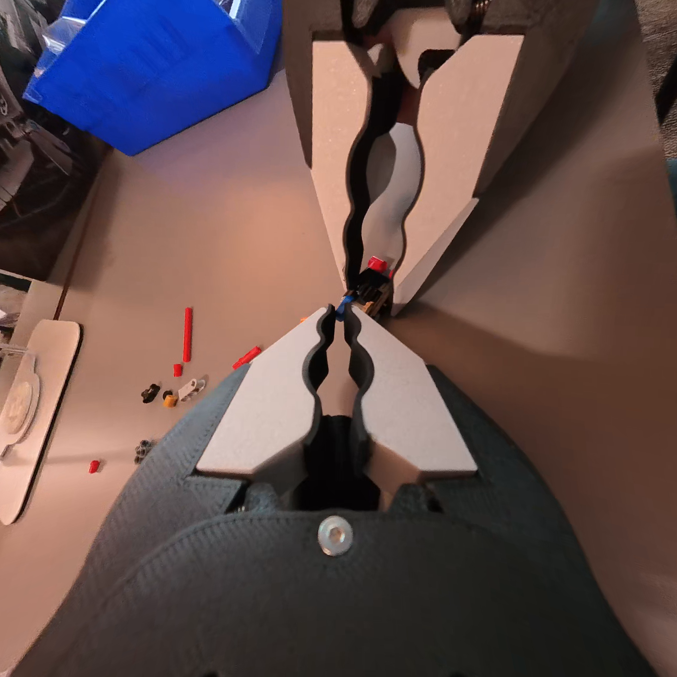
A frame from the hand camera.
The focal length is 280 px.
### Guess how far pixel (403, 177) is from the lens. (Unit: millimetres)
About 171 mm

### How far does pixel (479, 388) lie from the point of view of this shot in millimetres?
About 125 mm

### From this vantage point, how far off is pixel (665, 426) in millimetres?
About 95 mm

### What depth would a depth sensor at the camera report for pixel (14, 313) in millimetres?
About 3103 mm

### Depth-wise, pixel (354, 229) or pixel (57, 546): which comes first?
Pixel (354, 229)

